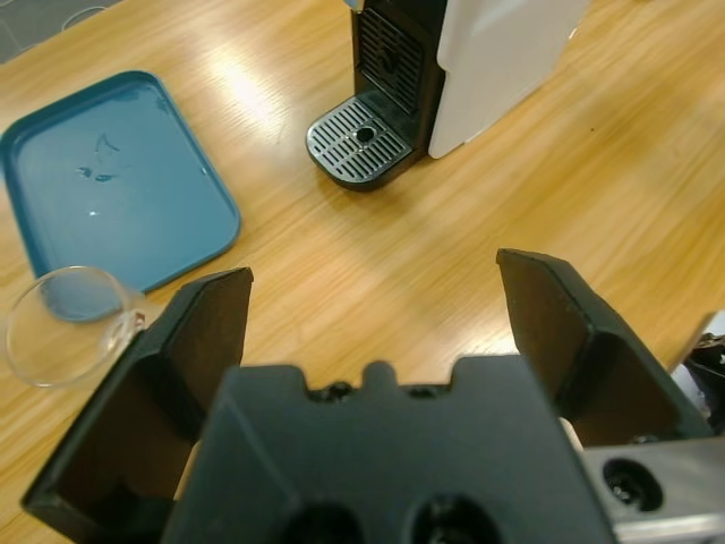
[request] Guess how far the spot at pixel (x=528, y=113) is from the lens. (in inches) Tell me briefly.
[reply] 14.1 inches, roughly.
[request] How far does the camera sit from the white machine at (x=476, y=58)? (in inches) Tell me briefly.
[reply] Approximately 9.4 inches.
[request] please estimate depth for the spot at pixel (x=421, y=313)
(in inches) Tell me briefly.
[reply] That's 11.2 inches.
[request] Guess how far the spot at pixel (x=321, y=88) is from the lens. (in inches) Tell me briefly.
[reply] That's 14.1 inches.
[request] How far back from the lens is the spot at pixel (x=568, y=280)? (in inches) Tell me briefly.
[reply] The depth is 3.4 inches.
[request] Kindly provide the distance between the white machine at (x=476, y=58) and the round slotted drip grate at (x=360, y=141). (in inches) Tell me briefly.
[reply] 4.4 inches or so.
